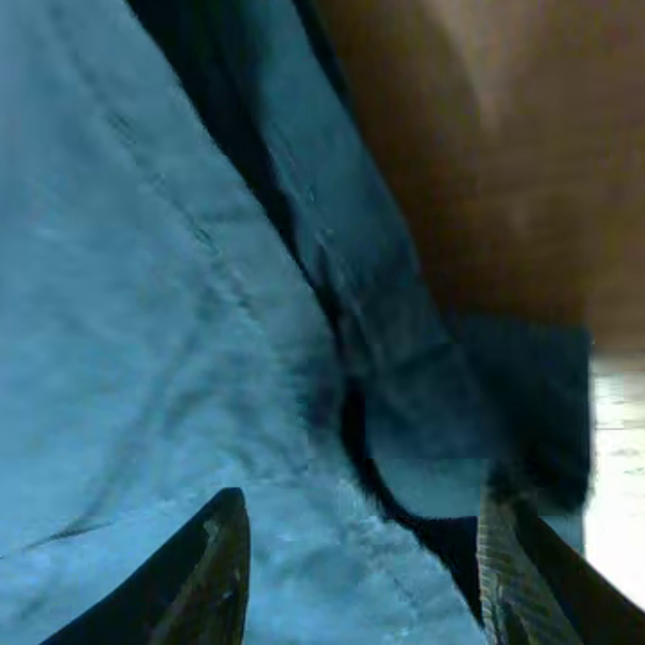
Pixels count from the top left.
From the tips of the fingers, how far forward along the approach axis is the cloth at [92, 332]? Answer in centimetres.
6.9 cm.

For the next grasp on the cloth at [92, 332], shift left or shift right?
Left.

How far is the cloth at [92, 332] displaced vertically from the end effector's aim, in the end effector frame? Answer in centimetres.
0.3 cm up.

